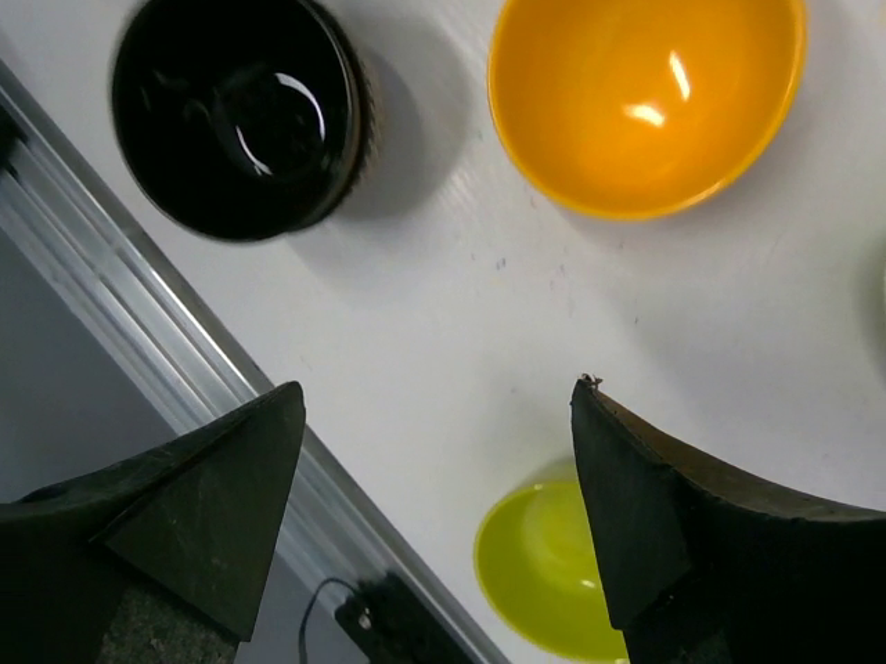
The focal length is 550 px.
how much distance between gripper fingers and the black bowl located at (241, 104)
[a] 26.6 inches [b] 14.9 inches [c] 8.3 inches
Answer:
c
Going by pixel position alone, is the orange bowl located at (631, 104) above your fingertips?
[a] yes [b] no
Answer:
a
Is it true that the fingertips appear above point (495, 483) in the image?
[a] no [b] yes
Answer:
b
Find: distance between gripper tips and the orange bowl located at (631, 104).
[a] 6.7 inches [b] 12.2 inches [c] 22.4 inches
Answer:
a
